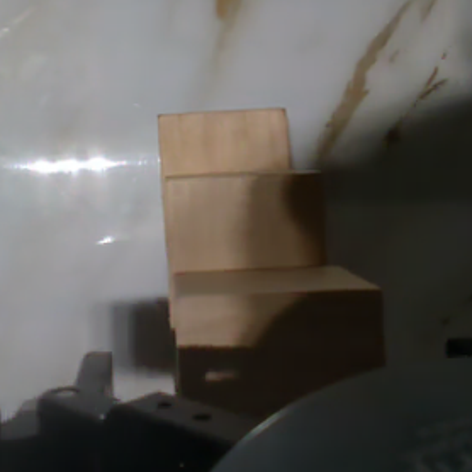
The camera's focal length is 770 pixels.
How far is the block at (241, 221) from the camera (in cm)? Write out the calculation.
True span ≈ 4.8 cm
Endpoints: (165, 225), (321, 217)
Span in the image = √((321 - 165)² + (225 - 217)²) = 156 px
Distance = focal length × true span / span in the image = 770 × 4.8 / 156 = 23.7 cm
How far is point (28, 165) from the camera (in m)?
0.33
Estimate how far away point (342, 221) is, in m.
0.33
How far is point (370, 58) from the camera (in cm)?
32.9
